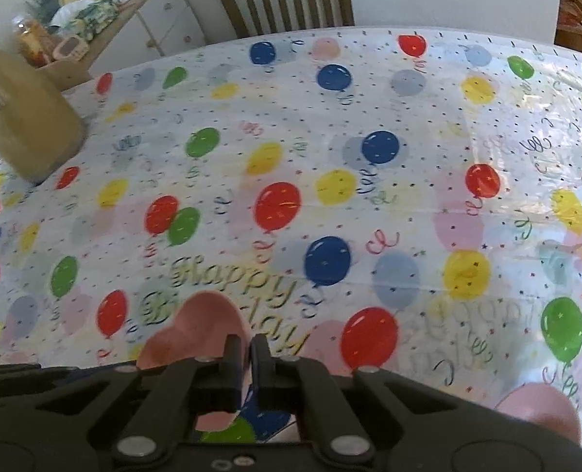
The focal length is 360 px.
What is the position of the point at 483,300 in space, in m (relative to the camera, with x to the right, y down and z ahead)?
(0.155, 0.048, 0.257)

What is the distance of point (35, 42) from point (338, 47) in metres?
0.68

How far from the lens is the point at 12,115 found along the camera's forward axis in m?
0.38

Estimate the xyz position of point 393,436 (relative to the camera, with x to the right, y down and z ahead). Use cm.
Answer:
(2.2, 4.0, 6.3)

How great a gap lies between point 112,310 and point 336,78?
14.78 inches

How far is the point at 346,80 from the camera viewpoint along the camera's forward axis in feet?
1.38

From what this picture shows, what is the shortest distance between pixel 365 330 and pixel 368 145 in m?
0.19

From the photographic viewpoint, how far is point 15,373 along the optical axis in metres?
0.14

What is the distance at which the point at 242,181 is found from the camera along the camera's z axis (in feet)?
1.21

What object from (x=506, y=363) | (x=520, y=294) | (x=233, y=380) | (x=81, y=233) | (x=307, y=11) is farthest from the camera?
(x=307, y=11)

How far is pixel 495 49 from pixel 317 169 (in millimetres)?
333

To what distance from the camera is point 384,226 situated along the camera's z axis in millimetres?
308

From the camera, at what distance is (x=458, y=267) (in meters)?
0.28

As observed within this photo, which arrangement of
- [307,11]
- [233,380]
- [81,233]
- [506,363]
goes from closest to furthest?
[233,380], [506,363], [81,233], [307,11]

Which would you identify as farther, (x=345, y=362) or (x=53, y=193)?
(x=53, y=193)

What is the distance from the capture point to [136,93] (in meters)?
0.52

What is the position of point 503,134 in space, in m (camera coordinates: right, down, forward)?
(0.233, -0.112, 0.333)

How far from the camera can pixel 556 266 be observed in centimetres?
25.3

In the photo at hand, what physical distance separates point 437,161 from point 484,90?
5.66 inches

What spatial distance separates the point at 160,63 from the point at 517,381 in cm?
64.6

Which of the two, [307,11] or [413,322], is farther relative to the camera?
[307,11]

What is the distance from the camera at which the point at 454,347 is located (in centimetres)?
24.5

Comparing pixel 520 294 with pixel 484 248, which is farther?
pixel 484 248
